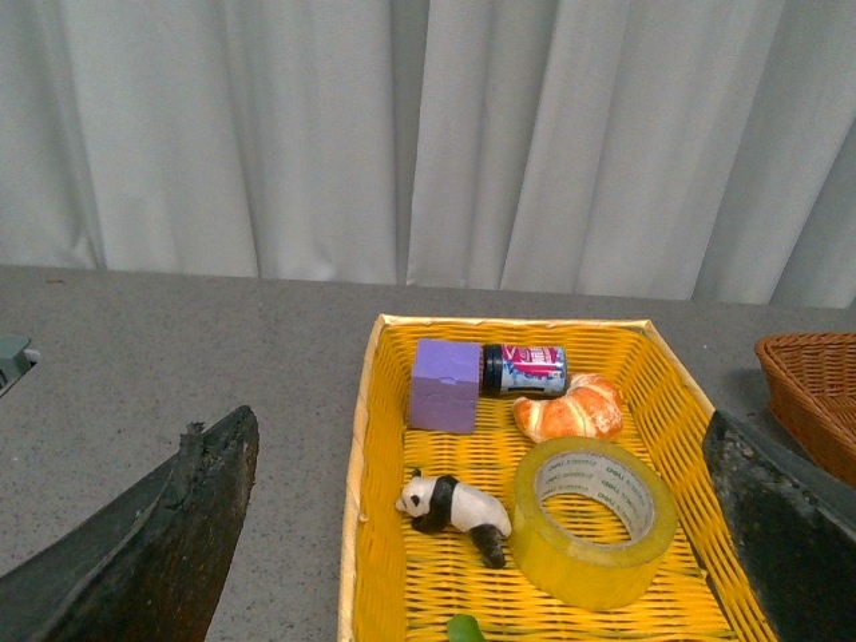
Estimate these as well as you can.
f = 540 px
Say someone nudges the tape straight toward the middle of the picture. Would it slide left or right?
Left.
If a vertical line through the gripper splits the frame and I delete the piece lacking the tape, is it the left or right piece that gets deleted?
Left.
